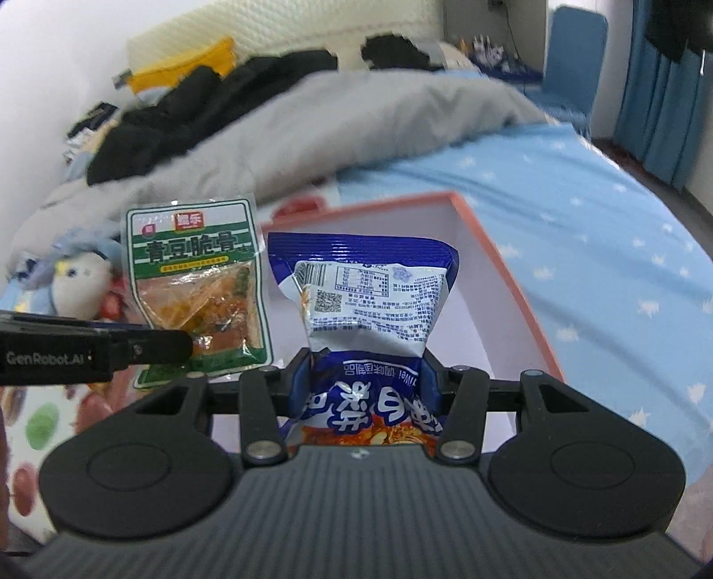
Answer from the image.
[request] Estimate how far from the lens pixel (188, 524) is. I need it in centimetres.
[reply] 3.4 centimetres
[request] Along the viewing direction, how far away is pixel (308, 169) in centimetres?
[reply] 55.4 centimetres
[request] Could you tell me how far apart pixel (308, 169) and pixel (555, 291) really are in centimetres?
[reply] 43.7 centimetres
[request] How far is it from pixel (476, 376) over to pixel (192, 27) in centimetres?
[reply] 203.5 centimetres
